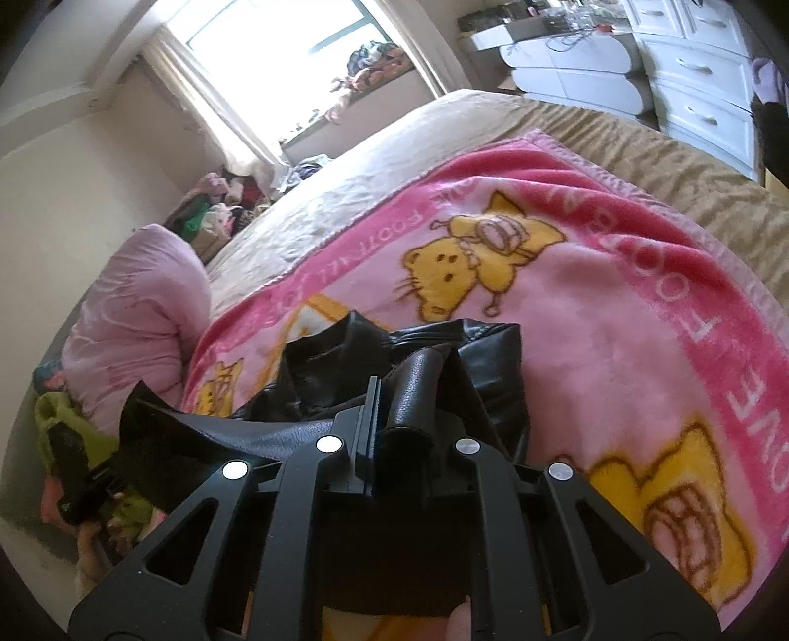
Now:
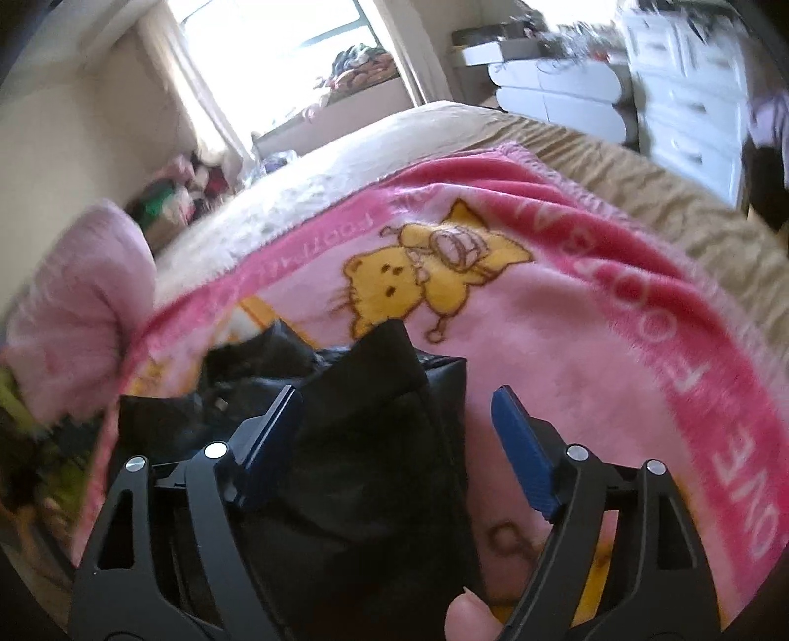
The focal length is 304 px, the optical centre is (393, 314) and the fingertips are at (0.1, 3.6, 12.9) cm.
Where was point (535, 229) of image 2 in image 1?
[565, 212]
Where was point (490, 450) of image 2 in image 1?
[545, 396]
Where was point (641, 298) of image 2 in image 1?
[657, 264]
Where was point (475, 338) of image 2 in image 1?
[524, 310]
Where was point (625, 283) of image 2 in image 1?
[643, 253]
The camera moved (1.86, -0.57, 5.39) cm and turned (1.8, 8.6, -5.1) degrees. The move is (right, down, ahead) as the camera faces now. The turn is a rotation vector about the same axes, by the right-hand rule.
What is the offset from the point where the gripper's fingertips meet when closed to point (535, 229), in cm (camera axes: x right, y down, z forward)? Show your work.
In image 1: (565, 212)
Lens distortion: too large to triangulate
Depth by eye ≈ 28.6 cm
Right of the camera ≈ 14.9 cm
Down from the camera ≈ -8.9 cm
From the fingertips = (right, down, depth) − fingertips = (14.9, -8.9, 28.6) − (0.1, 3.6, 12.9) = (14.8, -12.5, 15.7) cm
Between the fingers? no
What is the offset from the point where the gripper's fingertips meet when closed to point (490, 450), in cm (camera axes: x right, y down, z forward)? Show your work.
In image 1: (545, 396)
Lens distortion: large, but it mostly cancels out here
Corrected for the turn = (545, 396) rotated by (-1.8, -8.6, 5.1) degrees = (485, 412)
Parallax in y = 412 − 450 = -38 px
Pixels from centre = 412 − 314 = 98 px
Depth = (focal length × move down − pixels from centre × move ahead) / parallax = (304 × (-0.57) − 98 × 5.39) / (-38) = (-173.28 − 528.22) / (-38) = -701.5 / (-38) = 18.5 cm
Right of the camera ≈ 6.5 cm
Down from the camera ≈ 9.2 cm
From the fingertips = (right, down, depth) − fingertips = (6.5, 9.2, 18.5) − (0.1, 3.6, 12.9) = (6.4, 5.6, 5.6) cm
Between the fingers? no
